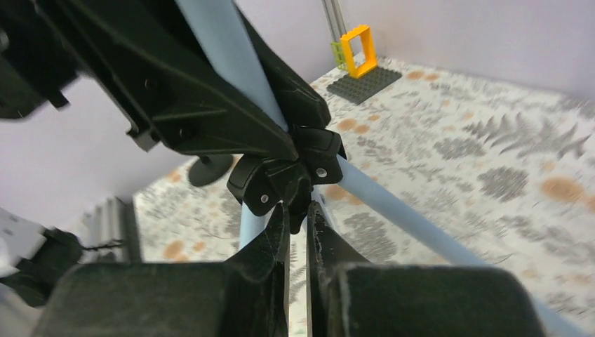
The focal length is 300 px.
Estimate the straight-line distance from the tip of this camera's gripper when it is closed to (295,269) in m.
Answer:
0.29

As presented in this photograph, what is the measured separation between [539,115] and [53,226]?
39.14 inches

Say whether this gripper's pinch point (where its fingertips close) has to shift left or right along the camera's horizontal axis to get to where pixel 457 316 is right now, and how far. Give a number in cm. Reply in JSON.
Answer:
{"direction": "right", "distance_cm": 1.6}

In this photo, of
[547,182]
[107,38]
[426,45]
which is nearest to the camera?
[107,38]

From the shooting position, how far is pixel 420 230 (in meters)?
0.17

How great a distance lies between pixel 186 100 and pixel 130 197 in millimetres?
727

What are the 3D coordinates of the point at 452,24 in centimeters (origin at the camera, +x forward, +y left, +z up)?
(56.3, -28.4, 27.6)

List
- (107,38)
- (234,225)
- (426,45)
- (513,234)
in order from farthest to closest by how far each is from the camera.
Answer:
1. (426,45)
2. (234,225)
3. (513,234)
4. (107,38)

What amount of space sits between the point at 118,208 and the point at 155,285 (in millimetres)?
789

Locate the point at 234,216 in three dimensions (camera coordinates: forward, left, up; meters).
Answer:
(0.536, 0.117, -0.079)

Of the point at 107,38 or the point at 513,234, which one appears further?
the point at 513,234

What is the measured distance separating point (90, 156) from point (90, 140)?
0.123 ft

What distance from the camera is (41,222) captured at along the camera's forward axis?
2.237 ft

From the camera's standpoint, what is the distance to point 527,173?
39.7 centimetres

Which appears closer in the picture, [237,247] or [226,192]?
[237,247]

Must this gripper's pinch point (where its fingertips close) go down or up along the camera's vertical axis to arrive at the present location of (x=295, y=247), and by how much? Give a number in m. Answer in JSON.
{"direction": "down", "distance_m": 0.091}

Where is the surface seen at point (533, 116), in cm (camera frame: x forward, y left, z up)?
(46.6, -36.2, 8.7)

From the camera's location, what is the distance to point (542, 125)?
0.45m

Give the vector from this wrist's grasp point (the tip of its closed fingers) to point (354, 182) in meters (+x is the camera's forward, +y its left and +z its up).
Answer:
(0.008, -0.029, 0.013)

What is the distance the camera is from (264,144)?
136 millimetres

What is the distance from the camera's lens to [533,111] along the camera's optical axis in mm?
472

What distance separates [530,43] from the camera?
18.62 inches

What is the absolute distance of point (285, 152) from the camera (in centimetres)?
13.1

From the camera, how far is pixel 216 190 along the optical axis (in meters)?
0.61

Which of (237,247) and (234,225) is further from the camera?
(234,225)

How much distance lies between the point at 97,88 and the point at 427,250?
68.2cm

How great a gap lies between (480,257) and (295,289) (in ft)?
0.73
